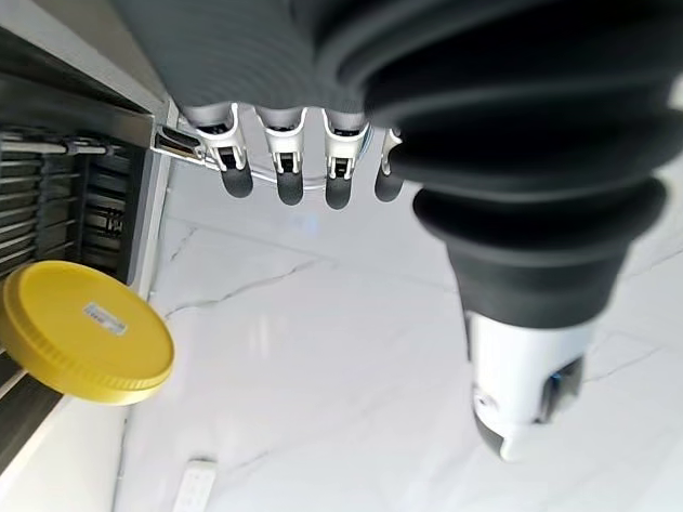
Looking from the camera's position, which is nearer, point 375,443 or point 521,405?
point 521,405

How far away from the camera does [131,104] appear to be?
0.39 m

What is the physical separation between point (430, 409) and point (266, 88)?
97.3 centimetres

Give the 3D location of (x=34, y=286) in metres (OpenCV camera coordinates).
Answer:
(-0.294, 0.029, 0.323)

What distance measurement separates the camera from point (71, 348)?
299mm

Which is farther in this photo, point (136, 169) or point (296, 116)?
point (136, 169)

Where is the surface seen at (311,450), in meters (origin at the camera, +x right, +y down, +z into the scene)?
(-0.078, 0.501, 0.834)

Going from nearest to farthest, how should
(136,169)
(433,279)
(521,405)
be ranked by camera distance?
1. (521,405)
2. (136,169)
3. (433,279)

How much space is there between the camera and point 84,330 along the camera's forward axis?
1.088 feet

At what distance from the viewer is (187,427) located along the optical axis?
73.5 cm

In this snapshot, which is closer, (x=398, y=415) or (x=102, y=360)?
(x=102, y=360)

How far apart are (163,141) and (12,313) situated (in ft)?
0.94

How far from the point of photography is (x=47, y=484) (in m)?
0.35

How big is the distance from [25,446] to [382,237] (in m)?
0.62

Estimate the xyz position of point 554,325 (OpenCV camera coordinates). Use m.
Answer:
(0.040, 0.013, 0.061)

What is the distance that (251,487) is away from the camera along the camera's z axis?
2.683ft

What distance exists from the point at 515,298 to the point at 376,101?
0.04 metres

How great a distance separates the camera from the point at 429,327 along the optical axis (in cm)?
82.3

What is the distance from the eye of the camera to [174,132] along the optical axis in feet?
1.60

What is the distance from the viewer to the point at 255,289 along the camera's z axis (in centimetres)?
69.4

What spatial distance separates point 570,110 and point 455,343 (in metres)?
0.89

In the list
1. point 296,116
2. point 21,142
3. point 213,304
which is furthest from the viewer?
point 213,304

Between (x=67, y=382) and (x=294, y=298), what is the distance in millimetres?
456
